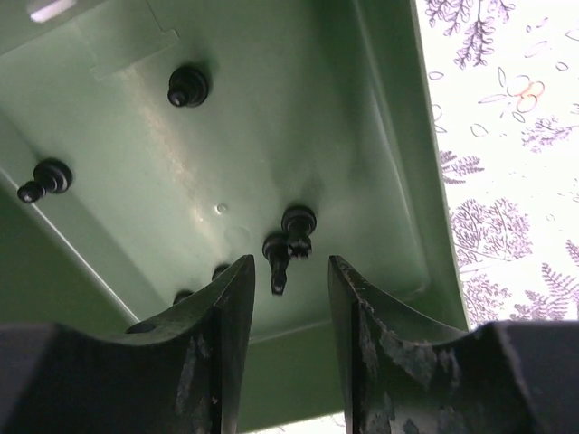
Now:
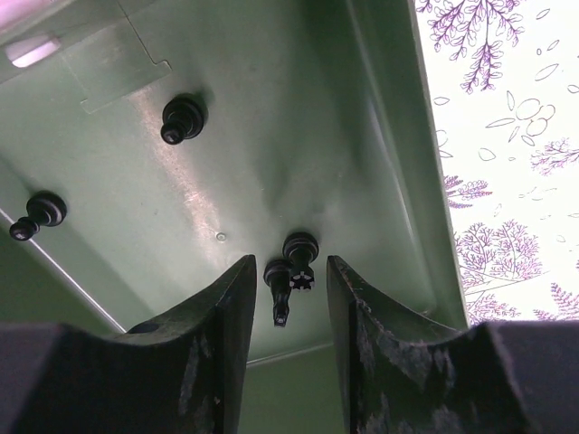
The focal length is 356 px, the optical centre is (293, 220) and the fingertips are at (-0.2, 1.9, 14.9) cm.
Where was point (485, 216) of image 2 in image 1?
[478, 193]
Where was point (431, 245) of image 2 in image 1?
[426, 223]
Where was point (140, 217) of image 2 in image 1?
[143, 187]
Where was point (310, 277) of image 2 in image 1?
[308, 244]
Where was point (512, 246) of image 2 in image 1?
[504, 224]
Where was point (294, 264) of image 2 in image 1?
[292, 234]
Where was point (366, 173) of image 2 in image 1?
[364, 149]
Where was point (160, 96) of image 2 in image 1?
[167, 64]
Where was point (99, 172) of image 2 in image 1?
[106, 140]
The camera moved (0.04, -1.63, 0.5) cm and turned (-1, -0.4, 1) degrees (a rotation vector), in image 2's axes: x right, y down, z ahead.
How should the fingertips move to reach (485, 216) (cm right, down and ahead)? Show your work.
Same point in image 1: (478, 193)
Lens distortion: small
Without the rotation = (478, 193) rotated by (1, 0.4, -1) degrees = (481, 183)
Disparity in y = 183 - 216 = -33 px
Pixels from centre = 183 - 220 = -37 px
Depth = (focal length * move down - pixels from centre * move ahead) / disparity = (356 * (-1.63) - (-37) * 0.5) / (-33) = (-580.28 - (-18.5)) / (-33) = -561.78 / (-33) = 17.0 cm
Right of the camera = (x - centre x) * depth / focal length = (485 - 293) * 17.0 / 356 = 9.2 cm
Down from the camera = (y - centre y) * depth / focal length = (216 - 220) * 17.0 / 356 = -0.2 cm
From the fingertips = (right, down, depth) - fingertips = (9.2, -0.2, 17.0) - (-0.2, 1.9, 14.9) = (9.4, -2.1, 2.1) cm
Would the fingertips close on that exact spot? no
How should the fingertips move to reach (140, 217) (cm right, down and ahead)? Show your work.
Same point in image 1: (143, 187)
Lens distortion: small
Without the rotation = (143, 187) rotated by (1, 0.4, -1) degrees = (145, 183)
Disparity in y = 183 - 217 = -34 px
Pixels from centre = 183 - 220 = -37 px
Depth = (focal length * move down - pixels from centre * move ahead) / disparity = (356 * (-1.63) - (-37) * 0.5) / (-34) = (-580.28 - (-18.5)) / (-34) = -561.78 / (-34) = 16.5 cm
Right of the camera = (x - centre x) * depth / focal length = (140 - 293) * 16.5 / 356 = -7.1 cm
Down from the camera = (y - centre y) * depth / focal length = (217 - 220) * 16.5 / 356 = -0.1 cm
From the fingertips = (right, down, depth) - fingertips = (-7.1, -0.1, 16.5) - (-0.2, 1.9, 14.9) = (-6.9, -2.0, 1.6) cm
Would the fingertips close on that exact spot? no
